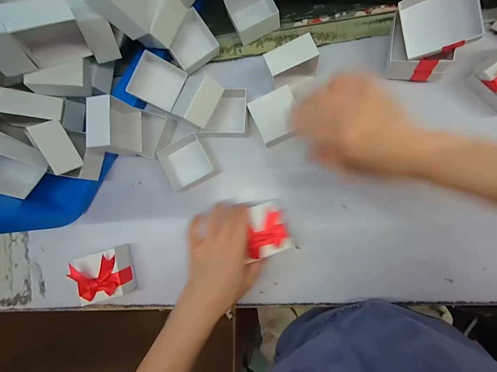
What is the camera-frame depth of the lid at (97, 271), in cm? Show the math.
Opposite edges: (66, 276), (131, 256)
Real span across the line of sight ≈ 10.5 cm
Apparent span = √((131 − 66)² + (276 − 256)²) = 68 px
Focal length ≈ 240 px
Distance from the camera = focal length × real span ÷ apparent span = 240 × 10.5 ÷ 68 = 37.1 cm
